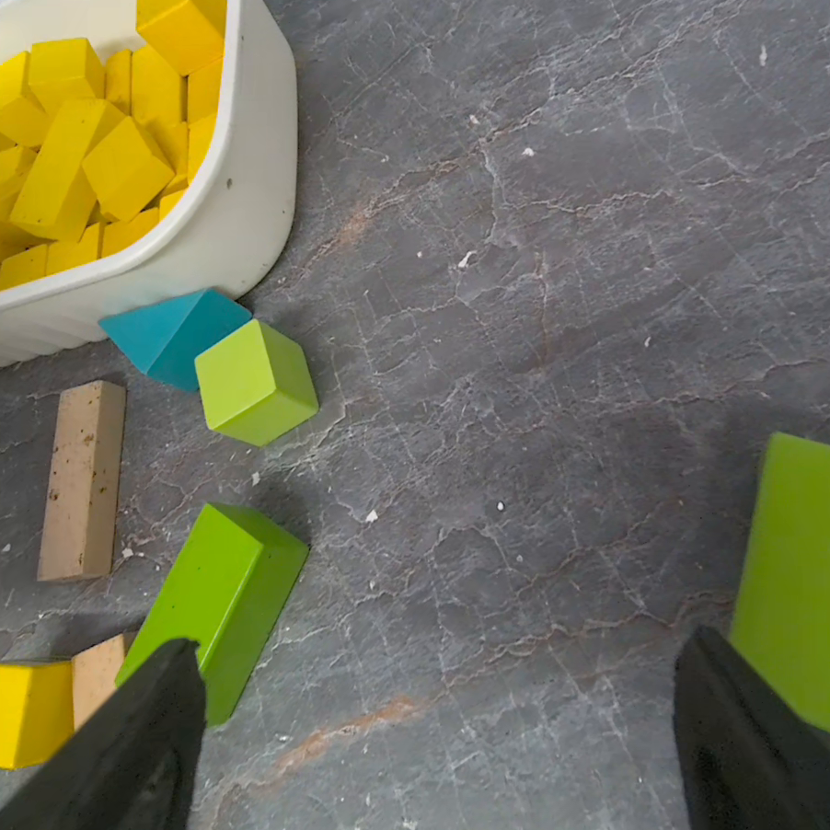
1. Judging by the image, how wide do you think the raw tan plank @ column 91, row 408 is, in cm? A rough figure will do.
Around 3 centimetres across.
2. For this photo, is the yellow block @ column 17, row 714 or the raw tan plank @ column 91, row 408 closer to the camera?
The nearer one is the yellow block.
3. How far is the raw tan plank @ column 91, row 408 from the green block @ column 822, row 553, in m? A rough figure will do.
Best guess: 0.27 metres.
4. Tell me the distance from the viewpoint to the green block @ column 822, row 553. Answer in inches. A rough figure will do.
Somewhere near 6 inches.
